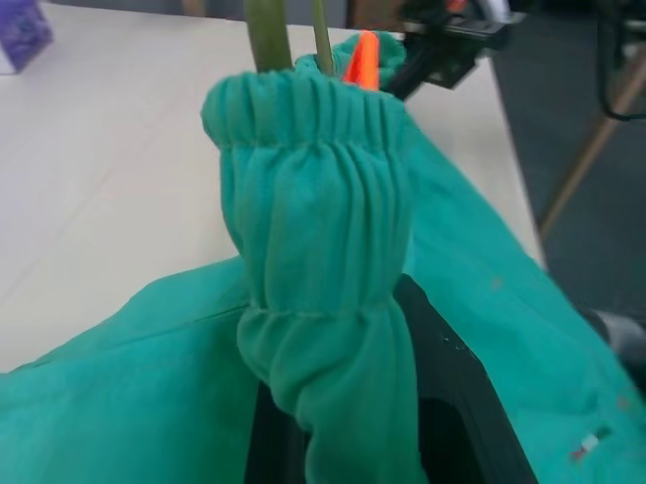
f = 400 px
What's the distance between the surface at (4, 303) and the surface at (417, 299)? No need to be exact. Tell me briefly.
roughly 31 cm
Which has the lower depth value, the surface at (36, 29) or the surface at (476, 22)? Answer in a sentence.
I'd say the surface at (476, 22).
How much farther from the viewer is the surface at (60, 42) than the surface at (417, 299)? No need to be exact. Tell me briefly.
51 cm.
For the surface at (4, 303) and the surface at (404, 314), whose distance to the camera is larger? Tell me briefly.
The surface at (4, 303).
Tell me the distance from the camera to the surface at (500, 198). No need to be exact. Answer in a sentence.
It's about 36 cm away.
